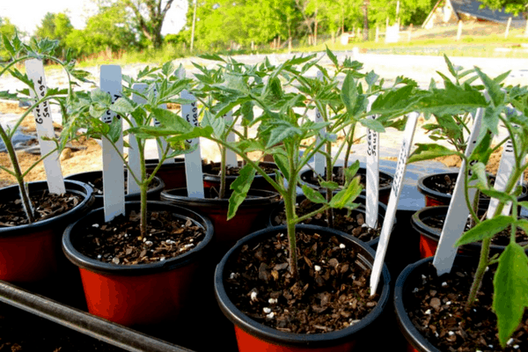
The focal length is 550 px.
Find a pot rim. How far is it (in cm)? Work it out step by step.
Location: (297, 337)
Edge pixels: (216, 298), (387, 302)
Size in pixels = sqrt((387 - 216)**2 + (302 - 298)**2) = 171 px
Physical size ~ 10.3 cm
Depth = focal length * physical size / size in pixels = 550 * 10.3 / 171 = 33.1 cm
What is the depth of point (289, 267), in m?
0.400
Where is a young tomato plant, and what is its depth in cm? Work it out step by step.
Location: (139, 121)
Edge pixels: (141, 235), (146, 68)
Size in pixels = sqrt((146 - 141)**2 + (235 - 68)**2) = 167 px
Physical size ~ 12.5 cm
Depth = focal length * physical size / size in pixels = 550 * 12.5 / 167 = 41.2 cm
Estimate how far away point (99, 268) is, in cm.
39.5
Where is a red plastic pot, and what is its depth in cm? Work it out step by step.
Location: (140, 279)
Edge pixels: (82, 275), (200, 275)
Size in pixels = 200 - 82 = 118 px
Physical size ~ 8.8 cm
Depth = focal length * physical size / size in pixels = 550 * 8.8 / 118 = 41.0 cm
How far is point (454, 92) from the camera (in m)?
0.291
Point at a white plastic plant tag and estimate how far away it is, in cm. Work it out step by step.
Location: (393, 202)
Edge pixels: (370, 294), (414, 113)
Size in pixels = sqrt((414 - 370)**2 + (294 - 113)**2) = 186 px
Physical size ~ 11.9 cm
Depth = focal length * physical size / size in pixels = 550 * 11.9 / 186 = 35.2 cm
